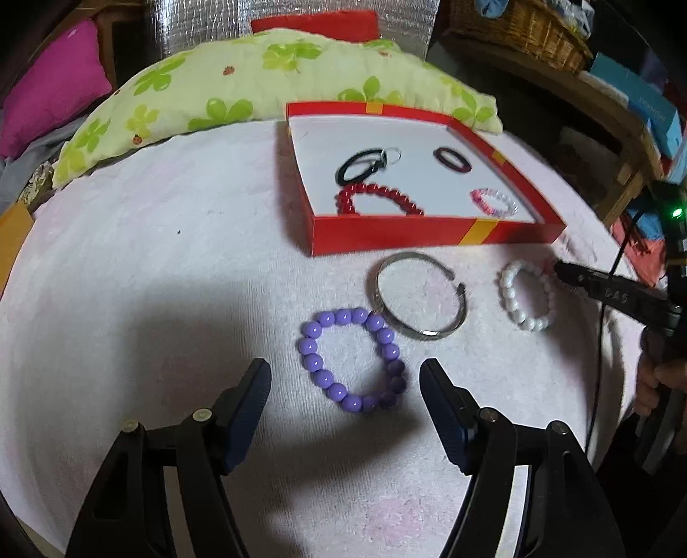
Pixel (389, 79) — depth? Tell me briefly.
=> The camera sees pixel (389, 79) at a depth of 320 millimetres.
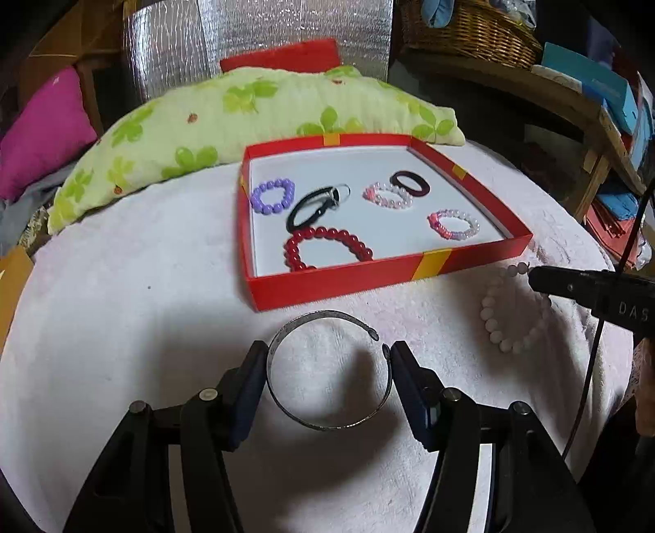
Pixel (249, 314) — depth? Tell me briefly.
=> The camera sees pixel (249, 314) at a depth of 167 millimetres.
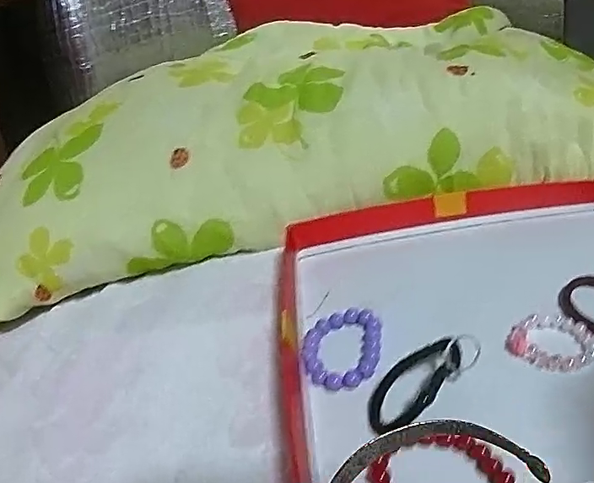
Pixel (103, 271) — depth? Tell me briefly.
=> The camera sees pixel (103, 271) at a depth of 445 millimetres.
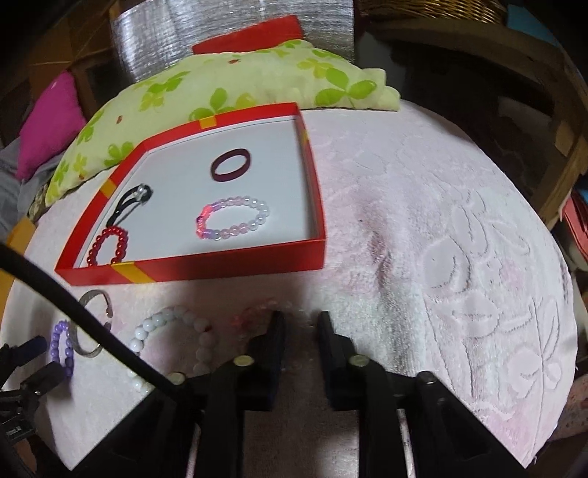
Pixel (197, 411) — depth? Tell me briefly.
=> The camera sees pixel (197, 411) at a depth of 62 millimetres.
